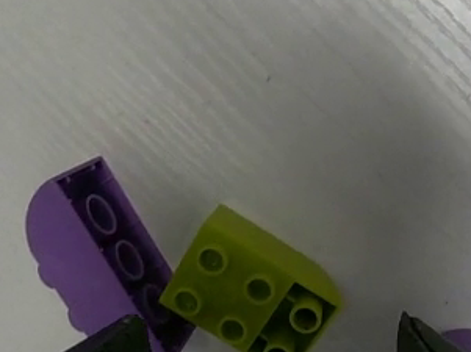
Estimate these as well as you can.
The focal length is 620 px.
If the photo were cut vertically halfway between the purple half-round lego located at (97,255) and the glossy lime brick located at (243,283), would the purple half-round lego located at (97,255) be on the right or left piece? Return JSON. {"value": "left"}
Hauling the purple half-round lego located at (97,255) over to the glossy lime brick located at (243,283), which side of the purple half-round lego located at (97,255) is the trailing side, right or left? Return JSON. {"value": "left"}
